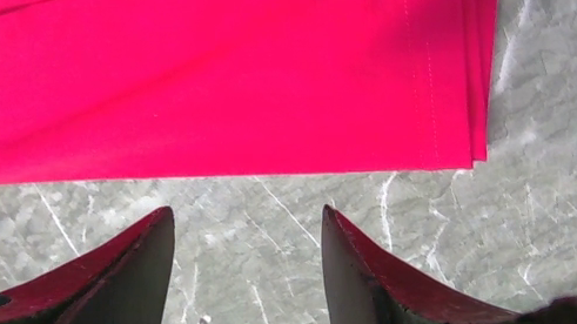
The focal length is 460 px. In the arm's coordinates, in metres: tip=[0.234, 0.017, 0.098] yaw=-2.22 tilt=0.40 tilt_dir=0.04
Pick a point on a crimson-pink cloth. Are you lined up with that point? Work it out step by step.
Crimson-pink cloth: pixel (76, 28)
Where the gripper would land: (298, 106)
Gap right in the image ≈ -0.112 m
Gap up in the image ≈ 0.030 m
Image right, in the arm's axes = (cos(yaw), sin(yaw)) = (cos(-2.22), sin(-2.22)) = (-0.605, -0.797)
Image up, in the arm's axes = (-sin(yaw), cos(yaw)) = (0.797, -0.605)
Move = gap right × image right + gap up × image up = -0.112 × (-0.605, -0.797) + 0.030 × (0.797, -0.605) = (0.092, 0.071) m
Goal = tip + move = (0.234, 0.017) + (0.092, 0.071) = (0.326, 0.088) m
Length of the move = √(0.092² + 0.071²) = 0.116 m
Lined up (within 0.02 m)? 0.116 ≥ 0.02, so no
